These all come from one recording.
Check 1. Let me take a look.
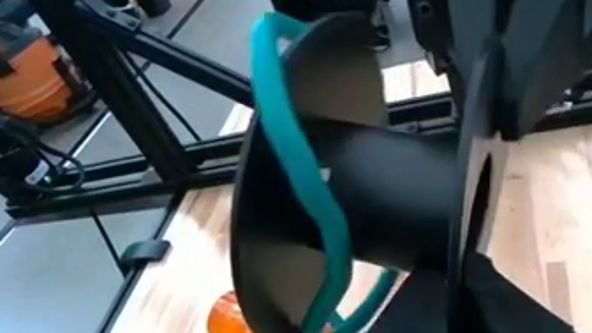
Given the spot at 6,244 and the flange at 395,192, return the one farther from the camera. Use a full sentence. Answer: Of the spot at 6,244 and the flange at 395,192, the camera is farther from the spot at 6,244.
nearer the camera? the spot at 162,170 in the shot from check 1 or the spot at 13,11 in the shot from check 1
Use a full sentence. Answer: Between the spot at 13,11 in the shot from check 1 and the spot at 162,170 in the shot from check 1, the nearer to the camera turns out to be the spot at 162,170 in the shot from check 1.
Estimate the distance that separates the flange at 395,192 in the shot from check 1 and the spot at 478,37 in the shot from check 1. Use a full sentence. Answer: Measured in 3D, the distance from the flange at 395,192 in the shot from check 1 to the spot at 478,37 in the shot from check 1 is 3.9 centimeters.
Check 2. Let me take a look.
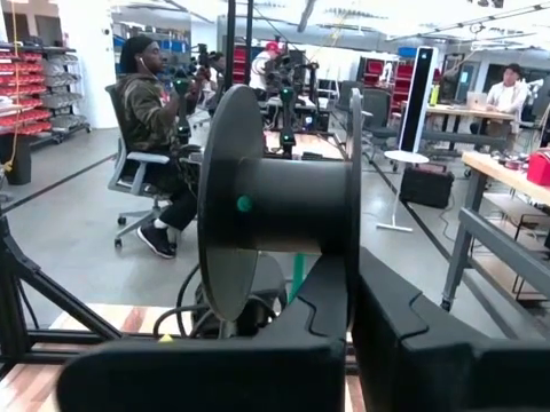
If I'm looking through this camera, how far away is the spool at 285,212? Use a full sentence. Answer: The camera is separated from the spool at 285,212 by 10.7 centimeters.
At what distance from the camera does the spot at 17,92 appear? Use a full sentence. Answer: Relative to the camera, the spot at 17,92 sits at a depth of 442.4 centimeters.
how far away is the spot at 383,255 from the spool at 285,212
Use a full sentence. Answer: The estimated distance from the spot at 383,255 to the spool at 285,212 is 299.7 centimeters.
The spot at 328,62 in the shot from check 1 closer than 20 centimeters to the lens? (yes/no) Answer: Yes
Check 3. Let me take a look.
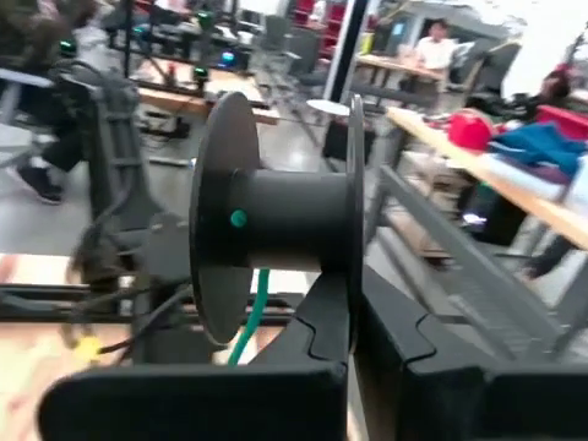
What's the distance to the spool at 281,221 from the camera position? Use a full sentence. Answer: The spool at 281,221 appears at a camera distance of 11.2 centimeters.
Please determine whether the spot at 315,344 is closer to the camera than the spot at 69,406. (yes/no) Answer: No
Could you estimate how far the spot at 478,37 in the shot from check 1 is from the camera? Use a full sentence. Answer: Relative to the camera, the spot at 478,37 in the shot from check 1 sits at a depth of 11.7 centimeters.
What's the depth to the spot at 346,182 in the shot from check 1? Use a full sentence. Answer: Looking through the camera, the spot at 346,182 in the shot from check 1 is about 10.9 centimeters away.
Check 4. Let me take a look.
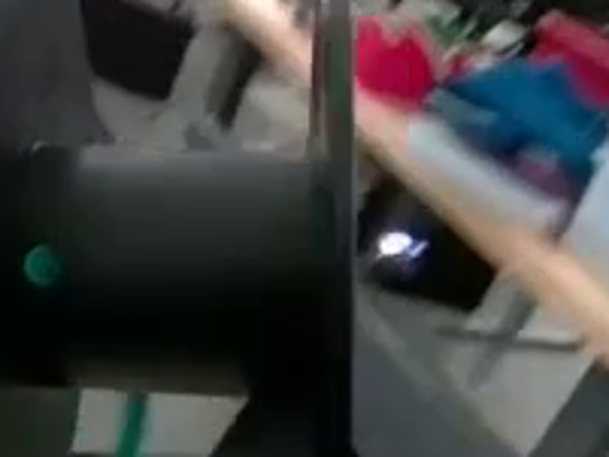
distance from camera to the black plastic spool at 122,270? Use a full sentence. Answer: The camera is separated from the black plastic spool at 122,270 by 10.9 centimeters.
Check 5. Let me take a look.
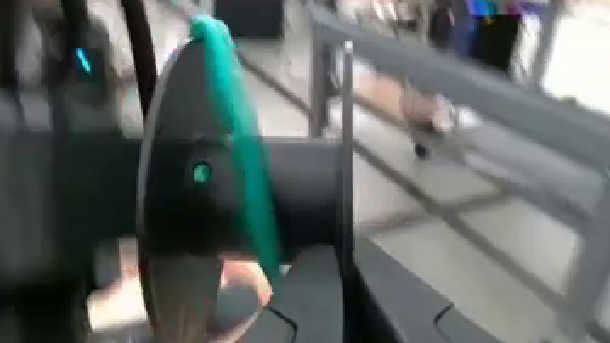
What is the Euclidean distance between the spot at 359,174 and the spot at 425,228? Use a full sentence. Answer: The estimated distance from the spot at 425,228 to the spot at 359,174 is 45.8 centimeters.
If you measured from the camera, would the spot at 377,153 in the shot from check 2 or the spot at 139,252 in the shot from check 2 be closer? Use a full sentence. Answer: Comparing the spot at 377,153 in the shot from check 2 with the spot at 139,252 in the shot from check 2, the nearer to the camera is the spot at 139,252 in the shot from check 2.
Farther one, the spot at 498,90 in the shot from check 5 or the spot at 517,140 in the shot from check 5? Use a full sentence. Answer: Between the spot at 498,90 in the shot from check 5 and the spot at 517,140 in the shot from check 5, the object deeper in the scene is the spot at 517,140 in the shot from check 5.
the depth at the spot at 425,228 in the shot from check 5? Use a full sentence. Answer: The depth of the spot at 425,228 in the shot from check 5 is 208.4 centimeters.
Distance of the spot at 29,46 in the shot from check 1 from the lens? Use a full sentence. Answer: The spot at 29,46 in the shot from check 1 lies at roughly 317.7 centimeters from the camera.
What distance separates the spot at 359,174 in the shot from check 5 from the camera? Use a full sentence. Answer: Relative to the camera, the spot at 359,174 in the shot from check 5 sits at a depth of 243.4 centimeters.
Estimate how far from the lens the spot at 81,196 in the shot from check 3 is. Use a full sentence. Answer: The spot at 81,196 in the shot from check 3 has a depth from the camera of 252.3 centimeters.
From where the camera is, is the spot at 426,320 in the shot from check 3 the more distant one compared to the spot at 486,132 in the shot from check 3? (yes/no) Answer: No
